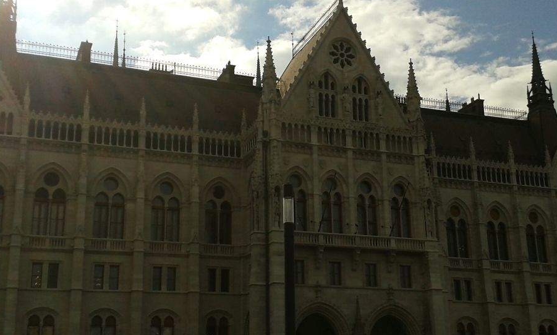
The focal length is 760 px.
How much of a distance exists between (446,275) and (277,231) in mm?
15473

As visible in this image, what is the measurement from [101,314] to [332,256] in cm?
1564

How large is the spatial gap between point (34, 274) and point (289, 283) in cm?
3161

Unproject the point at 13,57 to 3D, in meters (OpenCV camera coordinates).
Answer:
(-18.94, -7.84, 55.05)

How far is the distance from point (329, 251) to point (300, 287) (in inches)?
135

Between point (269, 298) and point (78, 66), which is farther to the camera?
point (78, 66)

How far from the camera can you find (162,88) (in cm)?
5901

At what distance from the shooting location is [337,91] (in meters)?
55.7

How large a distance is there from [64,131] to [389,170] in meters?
23.0

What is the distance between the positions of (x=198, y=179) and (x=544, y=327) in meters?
30.4

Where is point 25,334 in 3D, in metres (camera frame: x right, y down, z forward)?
(-15.56, 10.24, 47.30)

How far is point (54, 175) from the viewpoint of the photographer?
50.9 meters

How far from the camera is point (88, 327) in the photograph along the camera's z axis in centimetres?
4859

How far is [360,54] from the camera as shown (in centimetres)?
5734

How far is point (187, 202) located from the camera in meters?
53.2

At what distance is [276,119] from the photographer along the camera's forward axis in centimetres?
5225

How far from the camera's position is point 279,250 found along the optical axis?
161 ft

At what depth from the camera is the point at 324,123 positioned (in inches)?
2128

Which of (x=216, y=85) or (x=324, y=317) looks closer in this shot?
(x=324, y=317)

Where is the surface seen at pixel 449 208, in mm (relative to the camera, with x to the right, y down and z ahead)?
(13641, 3262, 60306)

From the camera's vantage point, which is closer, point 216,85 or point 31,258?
point 31,258
